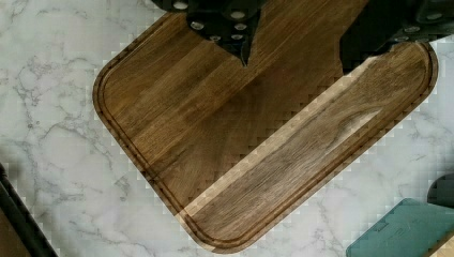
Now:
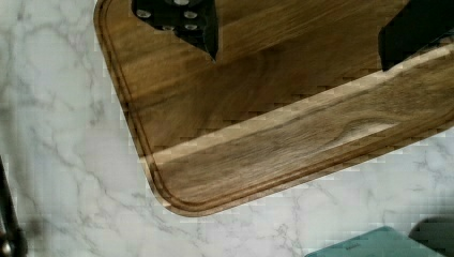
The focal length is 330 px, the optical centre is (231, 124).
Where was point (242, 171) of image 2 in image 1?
[265, 196]
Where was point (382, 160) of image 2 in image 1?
[382, 142]
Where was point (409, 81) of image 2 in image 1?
[378, 70]
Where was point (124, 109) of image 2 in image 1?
[147, 178]
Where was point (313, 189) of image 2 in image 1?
[331, 189]
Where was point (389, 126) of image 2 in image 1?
[375, 114]
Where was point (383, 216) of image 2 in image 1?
[399, 191]
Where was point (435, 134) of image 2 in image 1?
[416, 106]
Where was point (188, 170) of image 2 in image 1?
[219, 210]
